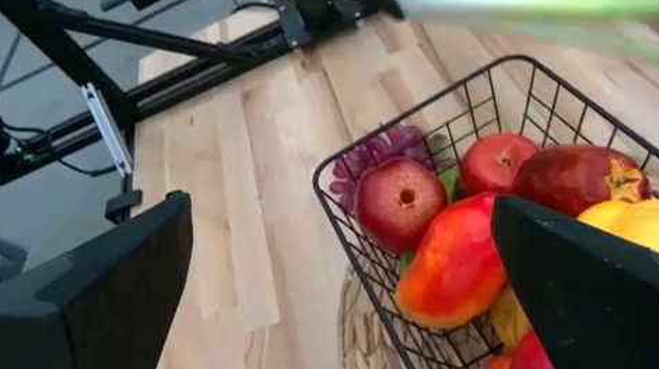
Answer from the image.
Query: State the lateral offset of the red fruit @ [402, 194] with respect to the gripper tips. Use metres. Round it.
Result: 0.07 m right.
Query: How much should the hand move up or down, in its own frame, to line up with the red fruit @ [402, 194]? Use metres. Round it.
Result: 0.12 m down.
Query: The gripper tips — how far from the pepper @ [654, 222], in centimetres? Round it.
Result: Roughly 23 cm.
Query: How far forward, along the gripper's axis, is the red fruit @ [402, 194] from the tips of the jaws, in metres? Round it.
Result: Roughly 0.23 m.
